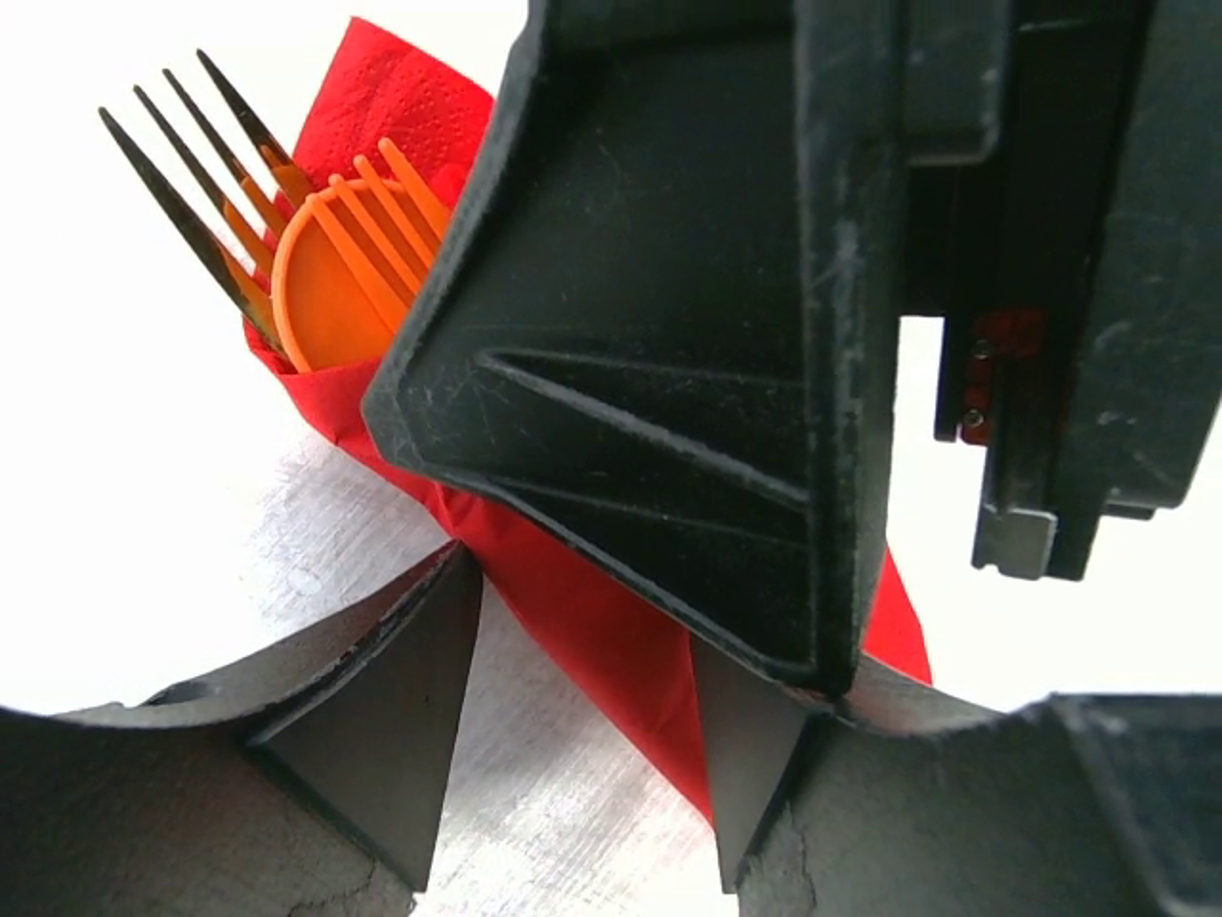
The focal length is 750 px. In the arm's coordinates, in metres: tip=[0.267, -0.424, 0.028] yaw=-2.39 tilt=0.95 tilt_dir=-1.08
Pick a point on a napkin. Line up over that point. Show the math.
Napkin: at (625, 654)
Spot straight below the gripper: (581, 553)
Error right in the image ≈ 0.005 m
Error up in the image ≈ -0.018 m
Image right, in the arm's axes = (cos(yaw), sin(yaw)) = (cos(-2.39), sin(-2.39)) = (-0.731, -0.683)
Image up, in the arm's axes = (-sin(yaw), cos(yaw)) = (0.683, -0.731)
Move = error right × image right + error up × image up = 0.005 × (-0.731, -0.683) + (-0.018) × (0.683, -0.731) = (-0.016, 0.010) m
New position = tip + move = (0.267, -0.424) + (-0.016, 0.010) = (0.251, -0.414) m
Length of the move = √((-0.016)² + 0.010²) = 0.019 m
Lined up to begin with (within 0.02 m)? 0.019 < 0.02, so yes
